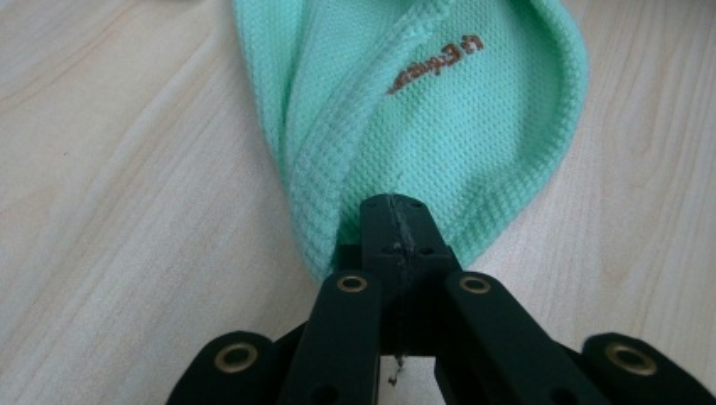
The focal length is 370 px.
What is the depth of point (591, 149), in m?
0.136
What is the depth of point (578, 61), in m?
0.122
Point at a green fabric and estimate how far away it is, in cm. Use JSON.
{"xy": [446, 132], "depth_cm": 11.1}
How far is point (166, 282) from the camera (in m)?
0.103
